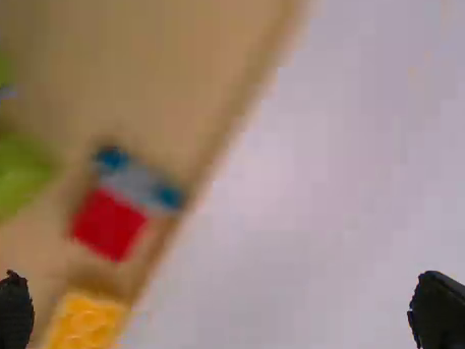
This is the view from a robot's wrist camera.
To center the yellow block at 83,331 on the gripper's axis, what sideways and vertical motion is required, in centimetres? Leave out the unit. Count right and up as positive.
(-8.2, -12.4)
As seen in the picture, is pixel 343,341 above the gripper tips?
no
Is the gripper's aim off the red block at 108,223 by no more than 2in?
no
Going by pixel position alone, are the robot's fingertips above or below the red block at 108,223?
below
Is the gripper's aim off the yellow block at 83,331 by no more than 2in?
no
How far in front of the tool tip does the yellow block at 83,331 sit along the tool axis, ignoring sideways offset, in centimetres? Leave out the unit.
9.2
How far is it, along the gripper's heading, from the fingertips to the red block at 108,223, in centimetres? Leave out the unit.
10.2
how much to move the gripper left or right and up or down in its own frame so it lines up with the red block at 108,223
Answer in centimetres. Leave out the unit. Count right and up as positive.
(-6.0, -5.3)
